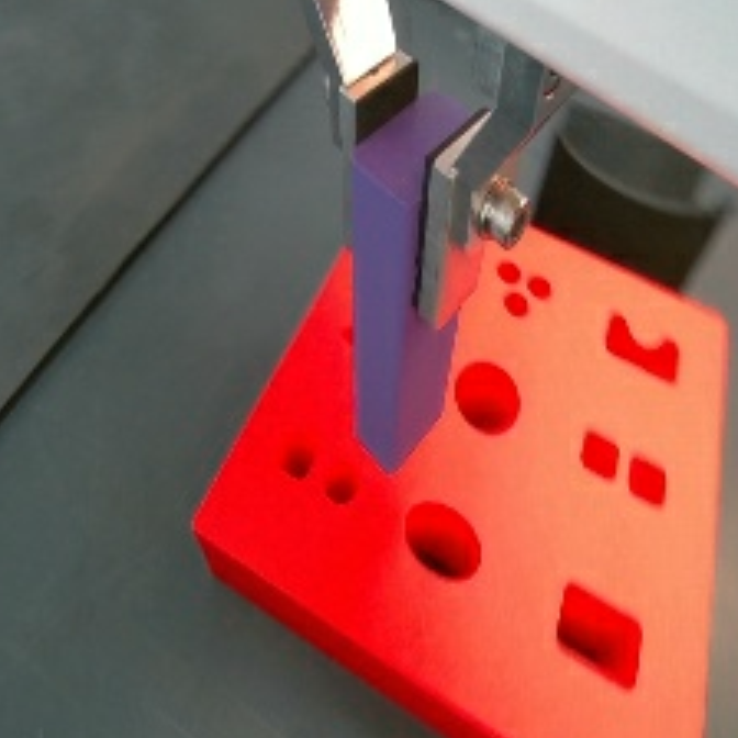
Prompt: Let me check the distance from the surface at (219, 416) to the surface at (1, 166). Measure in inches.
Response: About 6.9in.

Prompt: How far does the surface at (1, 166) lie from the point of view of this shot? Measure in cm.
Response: About 31.6cm.

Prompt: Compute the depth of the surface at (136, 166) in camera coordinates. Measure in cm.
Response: About 38.2cm.

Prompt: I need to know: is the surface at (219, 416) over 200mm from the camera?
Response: Yes.

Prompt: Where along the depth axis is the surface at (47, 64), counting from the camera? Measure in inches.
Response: About 13.2in.

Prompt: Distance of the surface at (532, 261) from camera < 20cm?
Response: No.

